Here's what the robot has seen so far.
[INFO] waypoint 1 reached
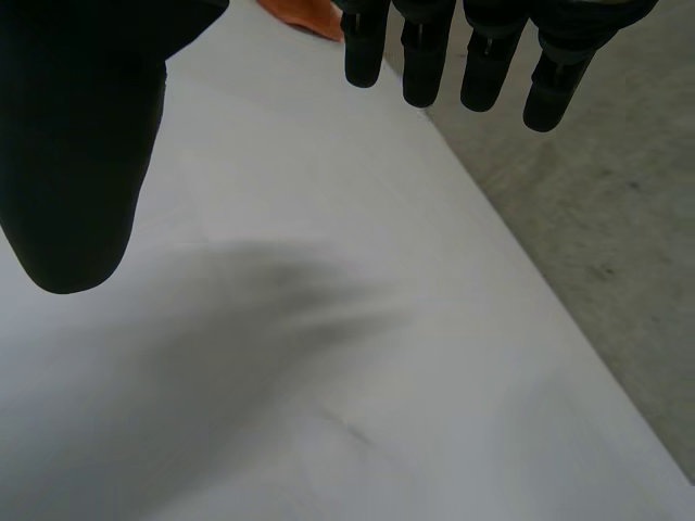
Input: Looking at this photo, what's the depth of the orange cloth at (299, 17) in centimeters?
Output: 54cm.
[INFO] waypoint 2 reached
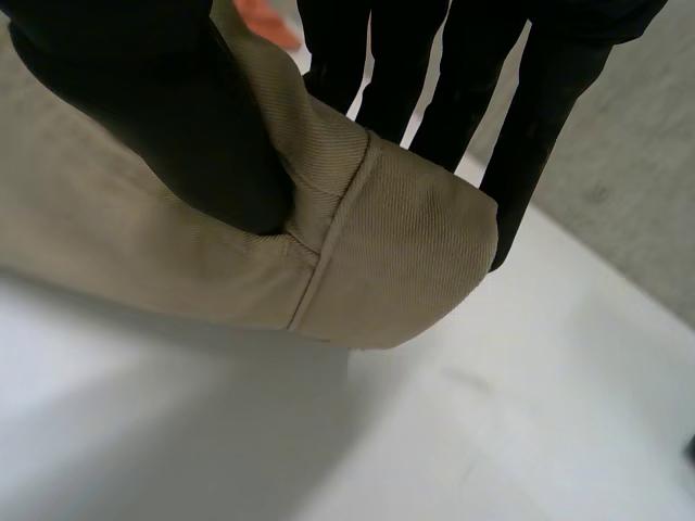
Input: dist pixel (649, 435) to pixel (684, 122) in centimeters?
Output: 46cm.
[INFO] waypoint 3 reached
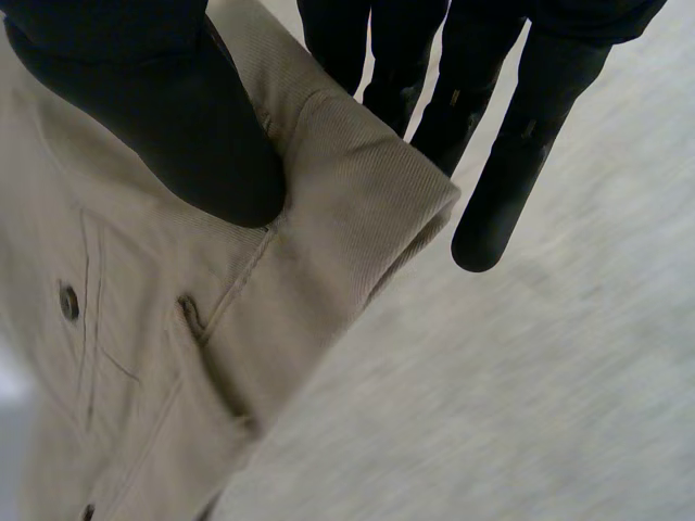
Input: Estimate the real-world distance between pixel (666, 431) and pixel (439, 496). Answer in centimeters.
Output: 28cm.
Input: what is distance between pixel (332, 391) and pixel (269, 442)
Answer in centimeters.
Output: 10cm.
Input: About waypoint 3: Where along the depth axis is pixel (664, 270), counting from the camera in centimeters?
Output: 54cm.
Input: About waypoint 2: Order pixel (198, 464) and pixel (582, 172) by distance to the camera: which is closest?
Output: Pixel (198, 464).
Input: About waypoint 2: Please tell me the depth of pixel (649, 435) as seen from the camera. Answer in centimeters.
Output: 32cm.
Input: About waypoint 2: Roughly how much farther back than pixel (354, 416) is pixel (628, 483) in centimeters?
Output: 6cm.
